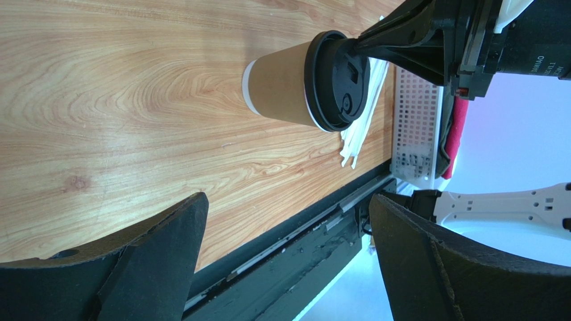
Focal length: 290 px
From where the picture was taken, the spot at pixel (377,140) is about 0.598 m away.
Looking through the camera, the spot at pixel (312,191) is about 0.429 m away.
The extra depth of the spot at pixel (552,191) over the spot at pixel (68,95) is 0.169 m.
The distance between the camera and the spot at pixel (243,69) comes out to 0.301 m.
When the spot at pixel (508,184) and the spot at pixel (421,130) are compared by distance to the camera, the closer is the spot at pixel (421,130).
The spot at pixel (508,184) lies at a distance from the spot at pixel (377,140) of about 0.405 m.
